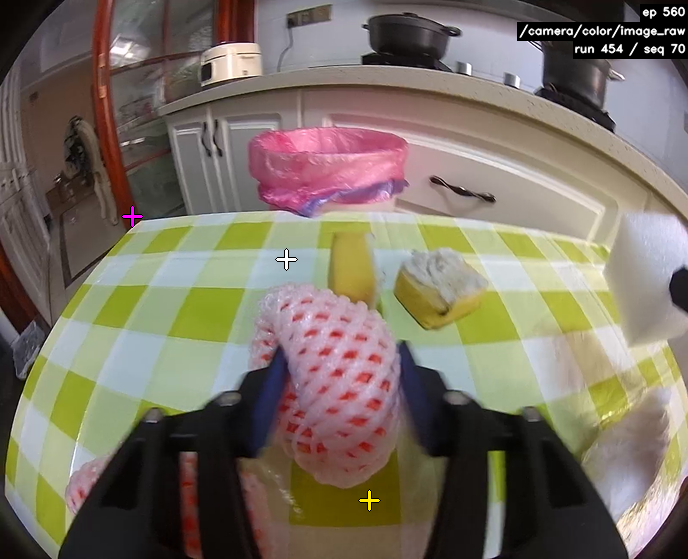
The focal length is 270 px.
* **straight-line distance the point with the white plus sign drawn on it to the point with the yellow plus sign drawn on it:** 208 mm
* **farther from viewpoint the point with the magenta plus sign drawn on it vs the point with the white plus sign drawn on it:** The point with the magenta plus sign drawn on it
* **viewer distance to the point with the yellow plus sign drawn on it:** 101 mm
